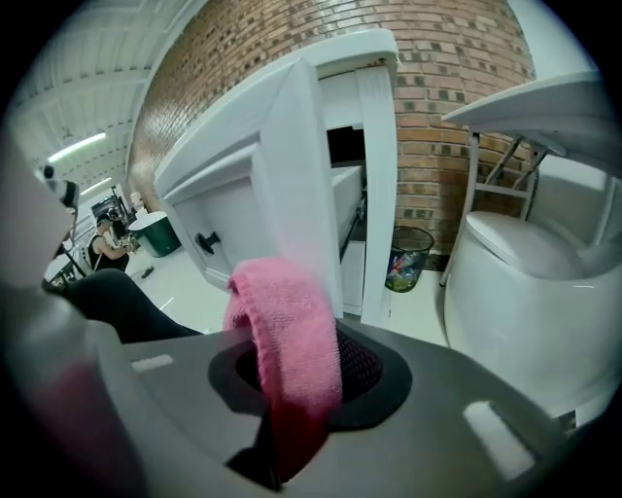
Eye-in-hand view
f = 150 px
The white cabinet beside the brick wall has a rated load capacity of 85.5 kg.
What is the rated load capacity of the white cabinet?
85.5 kg
How far into the scene is the surface at (414, 333), counting from the camera (millimeters)? Just the number.
488
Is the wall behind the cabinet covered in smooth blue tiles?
No, the wall behind the cabinet is made of brick.
How distant is the surface at (447, 257) from the waste bin at (410, 257) (millimeters)? Just the number.
273
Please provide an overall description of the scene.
The photo shows an indoor space through a wide-angle lens, with a gripper in the foreground and a pink cloth at its opening. A white cabinet stands ajar before a brick wall, with a mesh bin and a white toilet-like fixture to the right. A person is visible in the background on the left, beneath bright ceiling lights.
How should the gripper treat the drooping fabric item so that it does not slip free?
It should keep a firm, steady hold on the fabric and move slowly so that it does not snag on the cabinet.
the depth at the waste bin at (410, 257) (millimeters)? Just the number.
610
